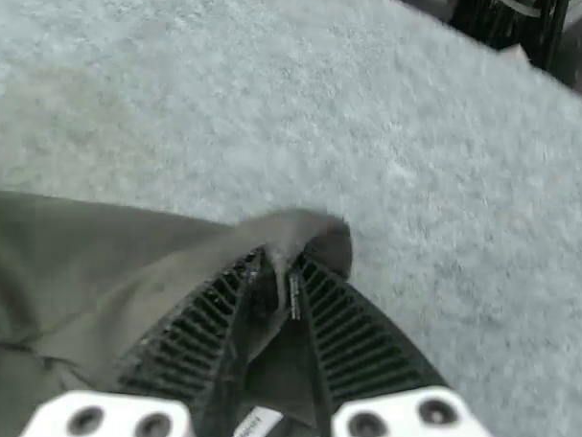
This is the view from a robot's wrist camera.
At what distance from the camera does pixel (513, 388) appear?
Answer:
208 millimetres
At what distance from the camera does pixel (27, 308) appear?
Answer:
163 millimetres
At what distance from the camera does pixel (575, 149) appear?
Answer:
262 millimetres
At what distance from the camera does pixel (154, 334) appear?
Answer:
97 millimetres
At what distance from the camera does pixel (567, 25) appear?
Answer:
1127 millimetres
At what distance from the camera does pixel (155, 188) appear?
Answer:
201 millimetres
